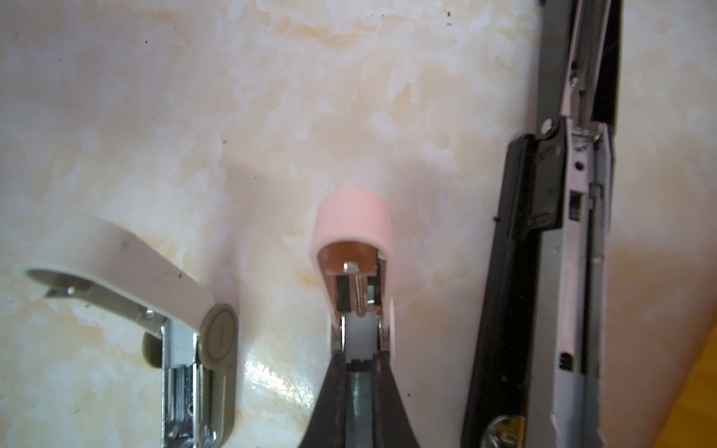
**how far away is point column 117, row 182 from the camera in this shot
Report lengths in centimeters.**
14.4 centimeters

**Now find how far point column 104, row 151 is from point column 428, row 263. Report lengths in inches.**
7.6 inches

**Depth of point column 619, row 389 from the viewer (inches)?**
4.3 inches

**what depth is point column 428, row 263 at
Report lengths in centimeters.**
12.4 centimeters

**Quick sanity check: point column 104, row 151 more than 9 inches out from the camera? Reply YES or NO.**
NO

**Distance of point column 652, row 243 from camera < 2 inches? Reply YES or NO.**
NO

